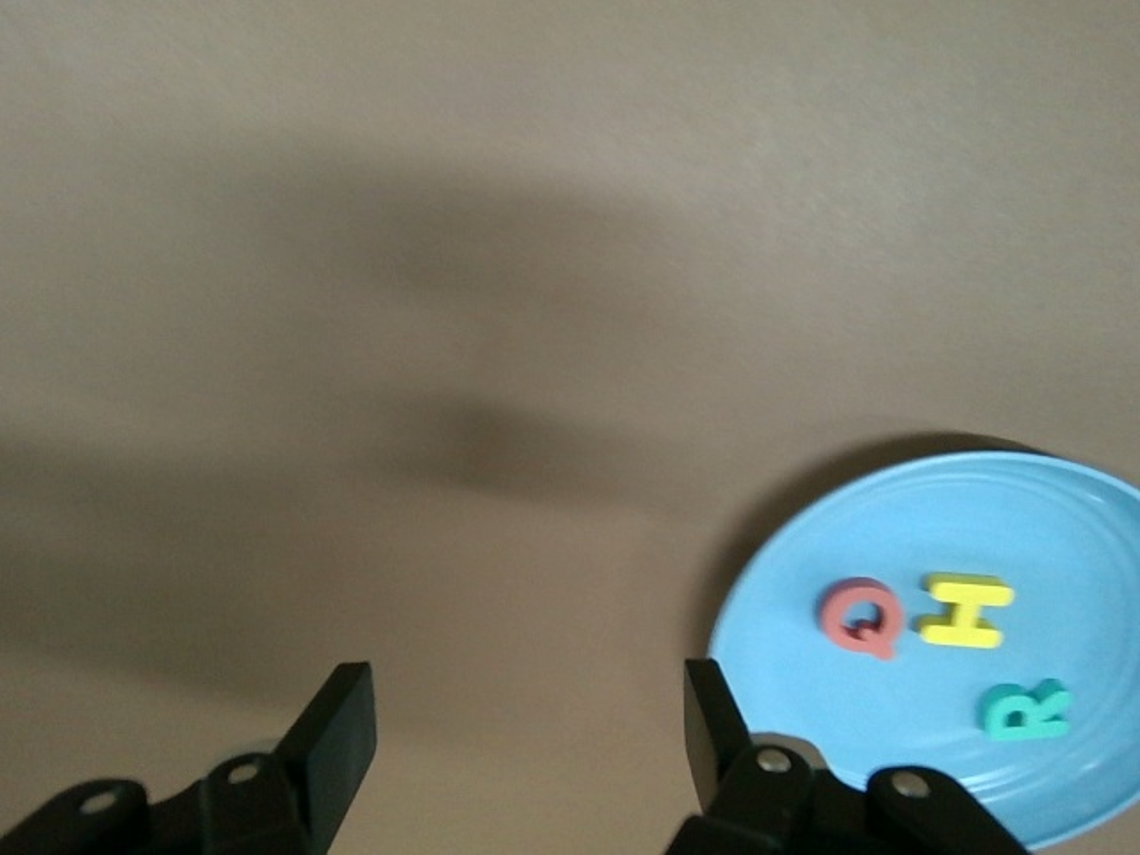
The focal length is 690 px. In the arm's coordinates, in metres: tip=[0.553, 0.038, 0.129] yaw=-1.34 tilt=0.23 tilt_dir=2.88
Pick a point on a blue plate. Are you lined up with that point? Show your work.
Blue plate: at (1067, 535)
Going straight down, the gripper lands at: (578, 475)
Error right in the image ≈ 0.197 m
Error up in the image ≈ -0.020 m
Image right, in the arm's axes = (cos(yaw), sin(yaw)) = (cos(-1.34), sin(-1.34)) = (0.229, -0.973)
Image up, in the arm's axes = (-sin(yaw), cos(yaw)) = (0.973, 0.229)
Move = error right × image right + error up × image up = 0.197 × (0.229, -0.973) + (-0.020) × (0.973, 0.229) = (0.026, -0.196) m
Target = tip + move = (0.553, 0.038) + (0.026, -0.196) = (0.579, -0.158) m
Length of the move = √(0.026² + (-0.196)²) = 0.198 m
Lined up (within 0.02 m)? 0.198 ≥ 0.02, so no
